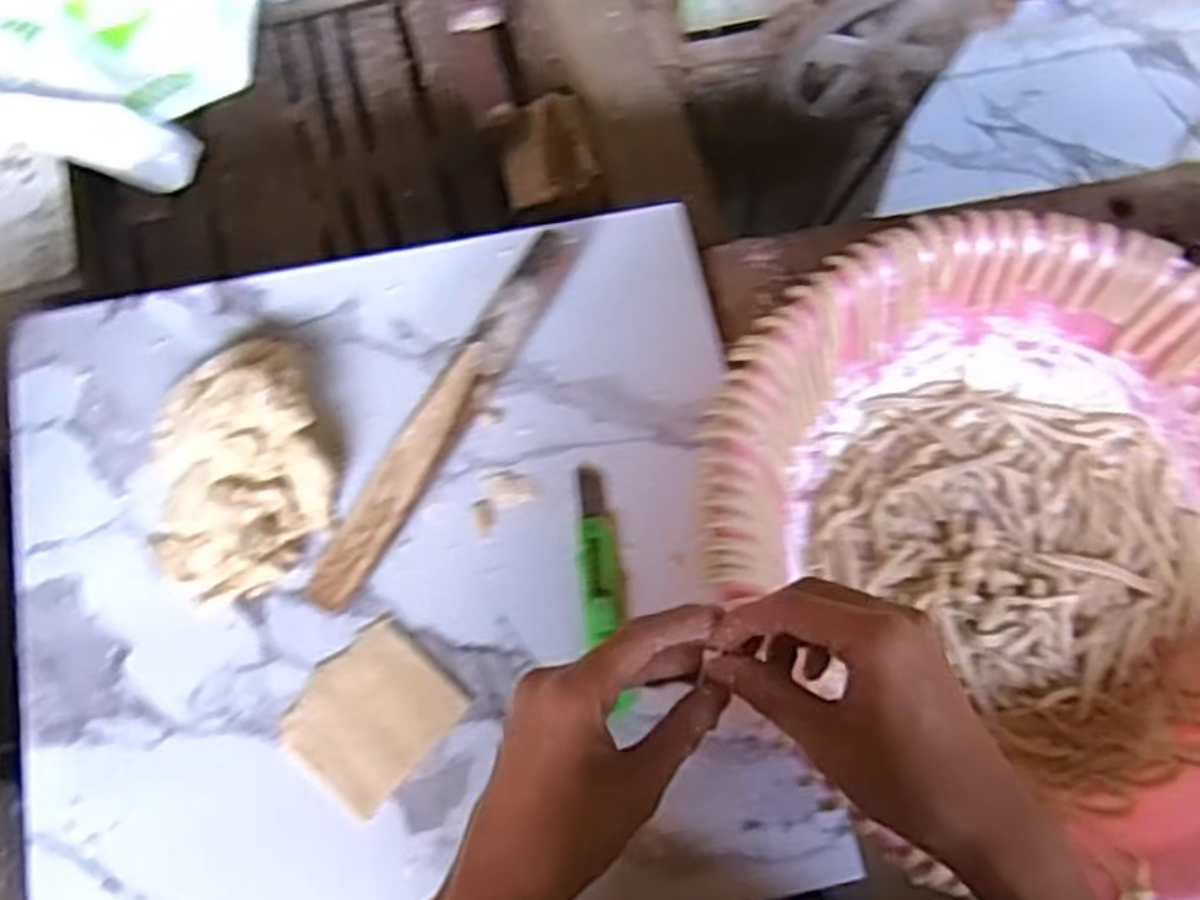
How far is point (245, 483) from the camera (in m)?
0.64
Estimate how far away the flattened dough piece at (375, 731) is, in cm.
63.5
